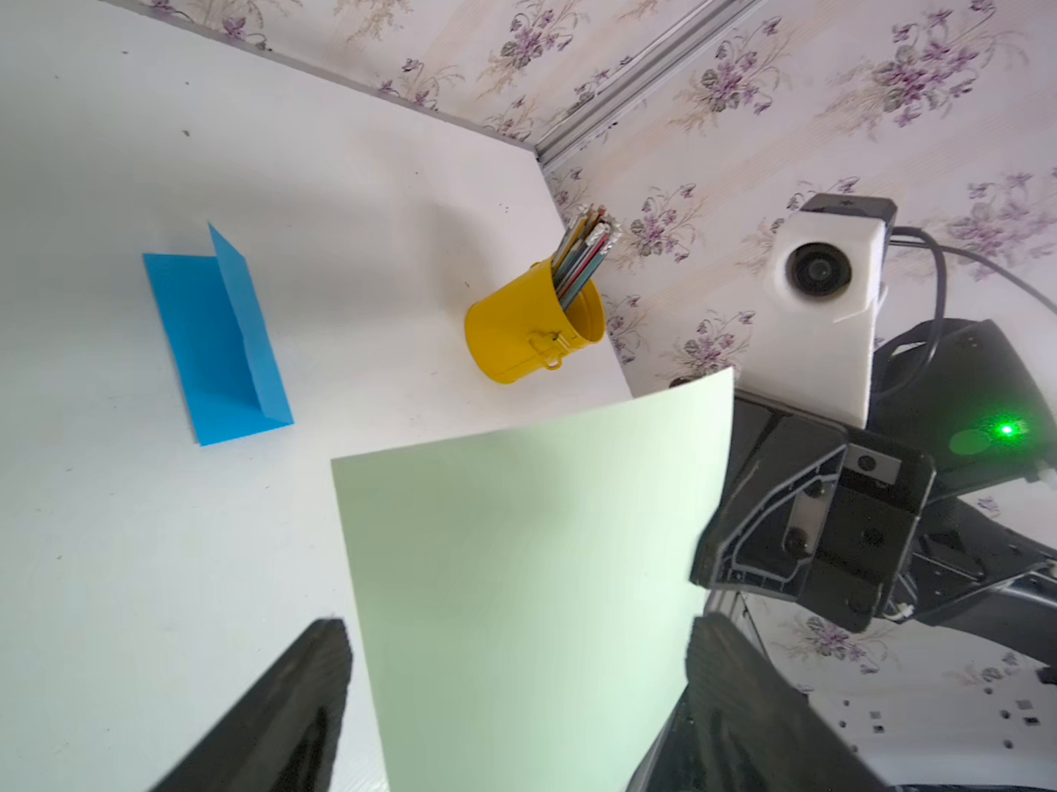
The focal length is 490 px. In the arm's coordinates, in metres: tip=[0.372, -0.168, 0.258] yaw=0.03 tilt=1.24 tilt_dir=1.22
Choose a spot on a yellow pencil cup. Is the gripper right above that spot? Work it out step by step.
Yellow pencil cup: at (519, 332)
Where the gripper would land: (135, 685)
Offset right in the image ≈ 0.200 m
Offset up in the image ≈ 0.277 m
Image right, in the arm's axes = (cos(yaw), sin(yaw)) = (cos(0.03), sin(0.03)) = (1.000, 0.030)
Image up, in the arm's axes = (-sin(yaw), cos(yaw)) = (-0.030, 1.000)
Move = offset right · image right + offset up · image up = 0.200 · (1.000, 0.030) + 0.277 · (-0.030, 1.000) = (0.192, 0.283) m
Target = tip + move = (0.372, -0.168) + (0.192, 0.283) = (0.564, 0.115) m
Length of the move = √(0.192² + 0.283²) = 0.342 m
Lined up (within 0.02 m)? 0.342 ≥ 0.02, so no
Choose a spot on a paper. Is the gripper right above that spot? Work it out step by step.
Paper: at (206, 299)
Where the gripper would land: (135, 685)
Offset right in the image ≈ -0.037 m, ignoring height (the point only appears right of the landing spot because of the viewpoint)
Offset up in the image ≈ 0.201 m
Image right, in the arm's axes = (cos(yaw), sin(yaw)) = (cos(0.03), sin(0.03)) = (1.000, 0.030)
Image up, in the arm's axes = (-sin(yaw), cos(yaw)) = (-0.030, 1.000)
Move = offset right · image right + offset up · image up = -0.037 · (1.000, 0.030) + 0.201 · (-0.030, 1.000) = (-0.043, 0.200) m
Target = tip + move = (0.372, -0.168) + (-0.043, 0.200) = (0.329, 0.032) m
Length of the move = √((-0.043)² + 0.200²) = 0.205 m
Lined up (within 0.02 m)? 0.205 ≥ 0.02, so no
